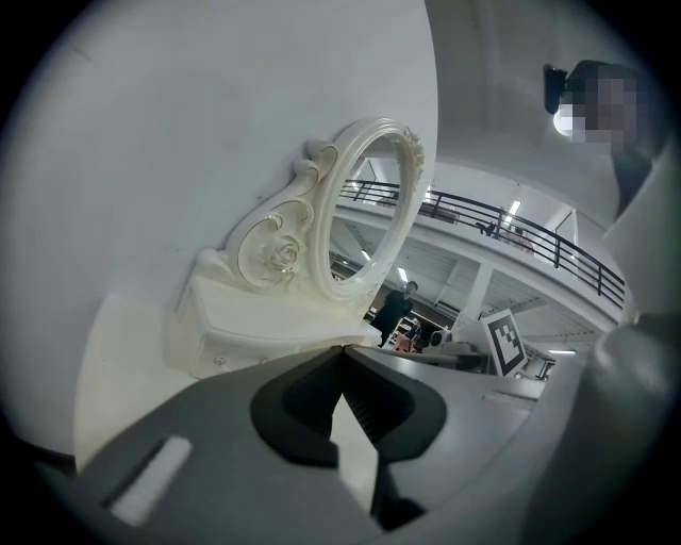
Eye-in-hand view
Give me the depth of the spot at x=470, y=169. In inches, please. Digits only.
123.6

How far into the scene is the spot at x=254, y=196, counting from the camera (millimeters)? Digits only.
247

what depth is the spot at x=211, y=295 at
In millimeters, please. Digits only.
180

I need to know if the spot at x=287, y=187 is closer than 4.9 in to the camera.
no

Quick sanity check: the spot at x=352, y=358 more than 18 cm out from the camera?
no

